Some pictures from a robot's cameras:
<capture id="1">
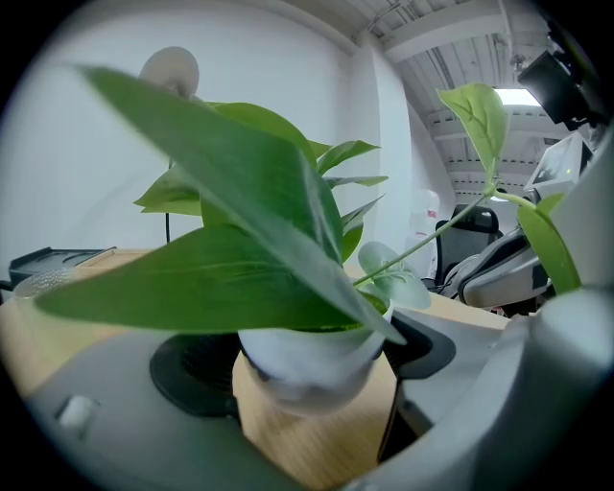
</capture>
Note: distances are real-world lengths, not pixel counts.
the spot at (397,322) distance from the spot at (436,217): 1579 millimetres
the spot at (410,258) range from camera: 1233 millimetres
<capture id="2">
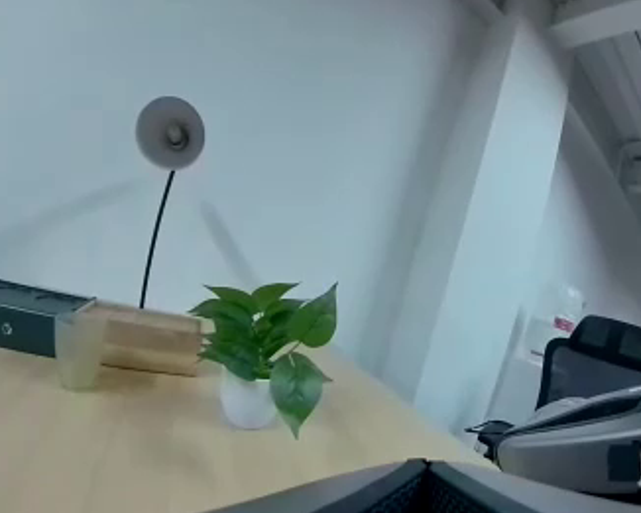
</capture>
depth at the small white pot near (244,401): 383 millimetres
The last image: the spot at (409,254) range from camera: 1245 millimetres
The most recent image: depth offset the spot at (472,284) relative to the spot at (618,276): -1020 millimetres
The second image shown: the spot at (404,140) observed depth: 1210 millimetres
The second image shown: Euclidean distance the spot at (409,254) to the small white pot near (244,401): 1010 millimetres
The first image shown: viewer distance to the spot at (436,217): 1117 millimetres
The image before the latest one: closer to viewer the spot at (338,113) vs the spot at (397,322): the spot at (397,322)
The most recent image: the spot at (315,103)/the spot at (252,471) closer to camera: the spot at (252,471)
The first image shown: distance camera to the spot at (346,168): 918 millimetres
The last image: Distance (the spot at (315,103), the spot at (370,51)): 340 millimetres
